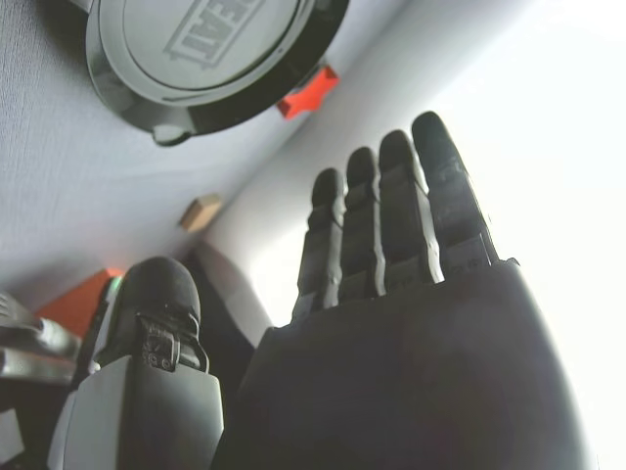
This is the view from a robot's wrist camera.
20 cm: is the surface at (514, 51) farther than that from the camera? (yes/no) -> Yes.
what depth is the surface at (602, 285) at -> 34.3 cm.
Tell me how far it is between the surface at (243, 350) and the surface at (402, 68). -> 51.9 cm.
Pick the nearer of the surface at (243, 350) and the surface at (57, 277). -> The surface at (57, 277).
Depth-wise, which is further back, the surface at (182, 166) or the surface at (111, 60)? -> The surface at (182, 166).
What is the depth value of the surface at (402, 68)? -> 31.0 cm.
